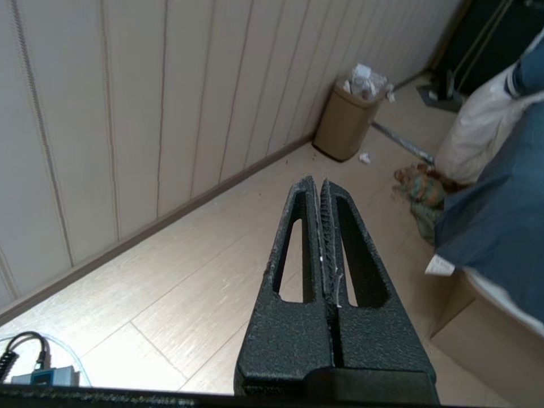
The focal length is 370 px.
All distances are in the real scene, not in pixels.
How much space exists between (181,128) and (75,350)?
0.56 m

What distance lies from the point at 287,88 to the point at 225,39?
1.259 feet

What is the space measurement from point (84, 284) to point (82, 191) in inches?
11.22

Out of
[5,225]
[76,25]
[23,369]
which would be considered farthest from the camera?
[23,369]

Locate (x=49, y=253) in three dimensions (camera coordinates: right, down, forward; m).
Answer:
(-0.472, 0.104, 0.790)

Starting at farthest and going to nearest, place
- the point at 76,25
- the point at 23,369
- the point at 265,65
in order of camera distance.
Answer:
the point at 265,65 > the point at 23,369 > the point at 76,25

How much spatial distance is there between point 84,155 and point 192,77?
0.27m

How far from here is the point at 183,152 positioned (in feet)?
3.06

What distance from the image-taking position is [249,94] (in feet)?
3.30

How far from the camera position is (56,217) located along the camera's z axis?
0.75m

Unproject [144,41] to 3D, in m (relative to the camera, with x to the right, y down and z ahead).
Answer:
(-0.222, -0.286, 0.648)

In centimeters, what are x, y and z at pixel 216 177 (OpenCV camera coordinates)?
(-17.1, -8.2, 115.3)

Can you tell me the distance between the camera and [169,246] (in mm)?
1080

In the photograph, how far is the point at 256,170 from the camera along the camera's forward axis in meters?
1.36

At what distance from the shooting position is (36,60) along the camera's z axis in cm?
53.7

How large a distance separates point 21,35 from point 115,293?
0.64 meters

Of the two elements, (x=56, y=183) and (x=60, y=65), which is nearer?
(x=60, y=65)

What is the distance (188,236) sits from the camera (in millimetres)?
1127

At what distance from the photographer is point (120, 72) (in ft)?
2.14

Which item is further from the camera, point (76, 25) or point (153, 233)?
point (153, 233)

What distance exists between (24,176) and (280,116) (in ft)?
2.59

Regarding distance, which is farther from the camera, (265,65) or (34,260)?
(265,65)

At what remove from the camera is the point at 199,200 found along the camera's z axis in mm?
1157
